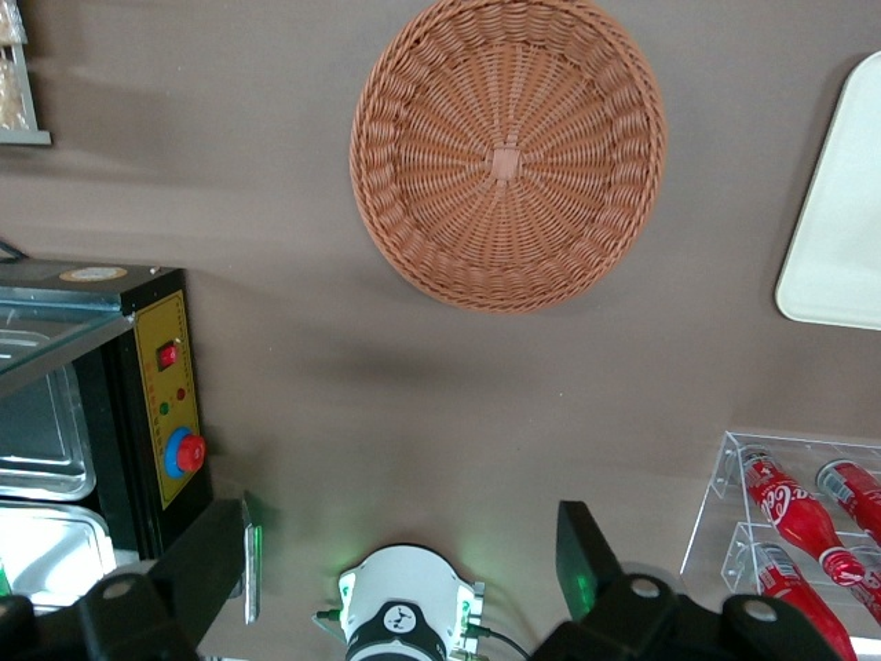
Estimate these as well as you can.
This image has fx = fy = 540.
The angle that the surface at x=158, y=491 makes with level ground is 83°.
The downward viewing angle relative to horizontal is 71°.
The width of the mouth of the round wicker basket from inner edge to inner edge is 10.8 inches.
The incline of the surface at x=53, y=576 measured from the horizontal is 1°.
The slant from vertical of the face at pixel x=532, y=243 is 89°.
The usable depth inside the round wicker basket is 1.7 inches.
